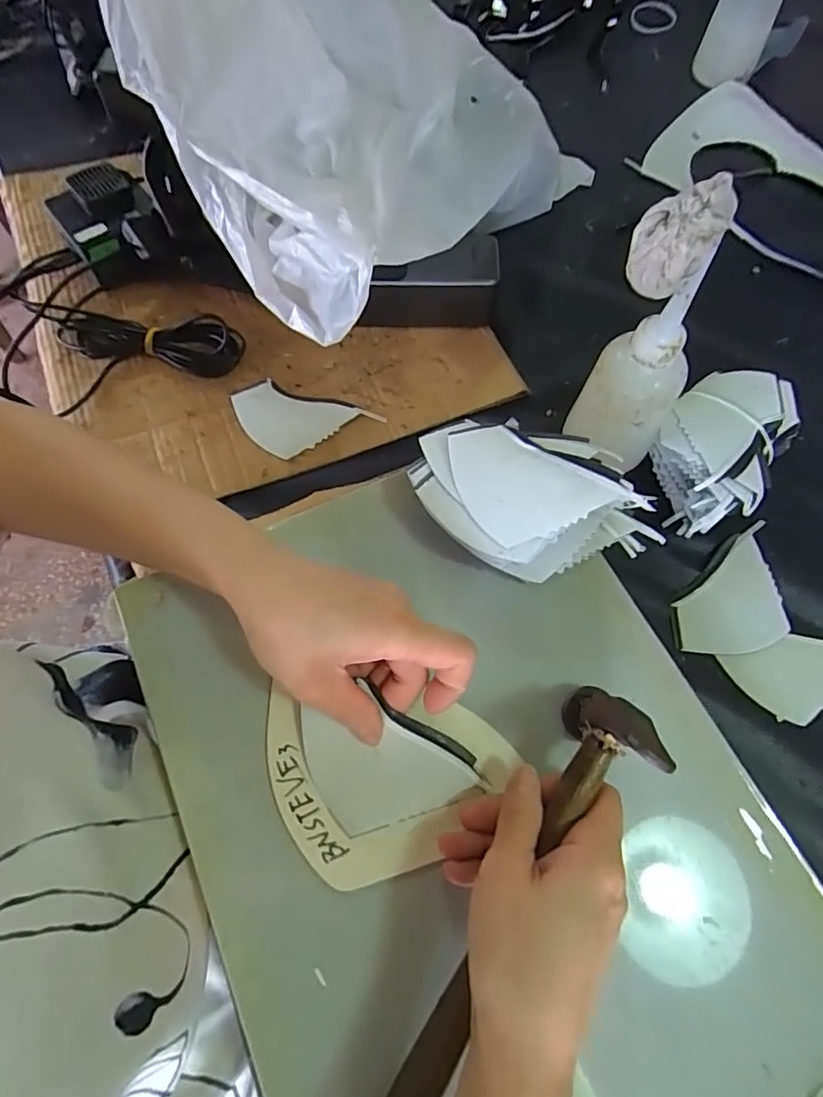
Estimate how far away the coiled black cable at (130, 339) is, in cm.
45.2
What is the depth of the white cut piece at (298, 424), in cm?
44.3
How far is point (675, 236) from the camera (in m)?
0.266
